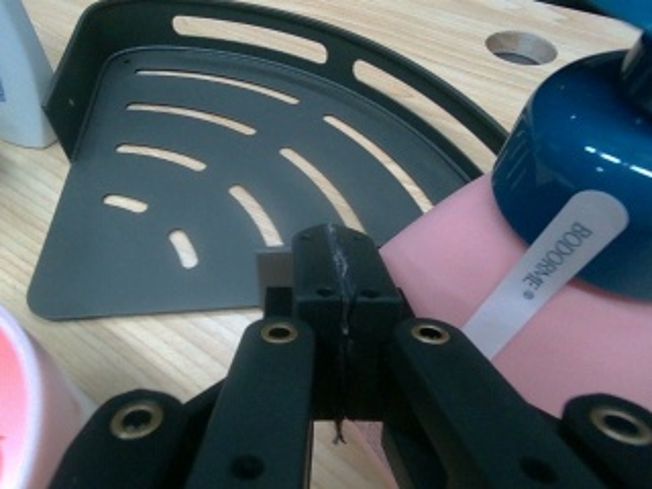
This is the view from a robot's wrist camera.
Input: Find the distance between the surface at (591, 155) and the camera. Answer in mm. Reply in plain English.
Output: In camera coordinates, the surface at (591, 155) has a depth of 86 mm.
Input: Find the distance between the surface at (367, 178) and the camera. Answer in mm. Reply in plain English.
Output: In camera coordinates, the surface at (367, 178) has a depth of 241 mm.
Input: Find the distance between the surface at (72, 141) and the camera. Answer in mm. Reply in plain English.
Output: In camera coordinates, the surface at (72, 141) has a depth of 236 mm.
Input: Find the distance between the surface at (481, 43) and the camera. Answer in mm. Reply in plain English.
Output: In camera coordinates, the surface at (481, 43) has a depth of 340 mm.
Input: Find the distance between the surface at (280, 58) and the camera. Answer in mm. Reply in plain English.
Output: In camera coordinates, the surface at (280, 58) has a depth of 299 mm.
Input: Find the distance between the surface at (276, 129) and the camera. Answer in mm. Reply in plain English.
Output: In camera coordinates, the surface at (276, 129) has a depth of 262 mm.
